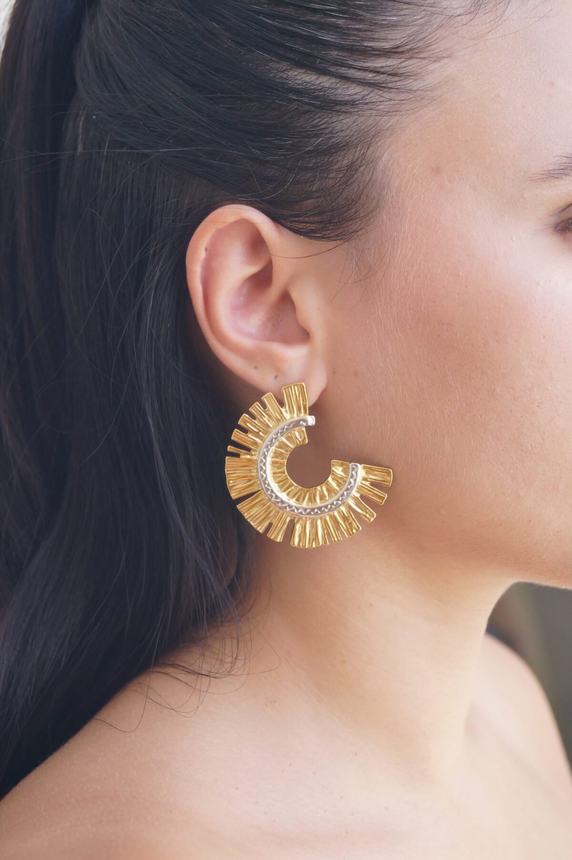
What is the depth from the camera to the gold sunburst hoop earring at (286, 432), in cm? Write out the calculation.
Edges: (241, 415), (359, 531)
True size across the line of sight ≈ 5.0 cm
Size in the image = √((359 - 241)² + (531 - 415)²) = 165 px
Focal length ≈ 1430 px
Depth = focal length × true size / size in the image = 1430 × 5.0 / 165 = 43.3 cm
